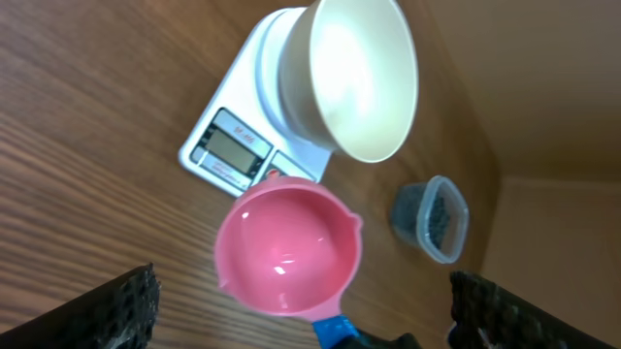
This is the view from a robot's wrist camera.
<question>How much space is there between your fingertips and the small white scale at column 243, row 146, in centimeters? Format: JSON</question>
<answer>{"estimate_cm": 21.9}</answer>
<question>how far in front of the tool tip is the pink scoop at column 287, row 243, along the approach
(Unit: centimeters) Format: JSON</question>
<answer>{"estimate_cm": 7.5}</answer>
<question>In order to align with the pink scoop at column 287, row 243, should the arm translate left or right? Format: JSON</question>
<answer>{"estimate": "left"}</answer>
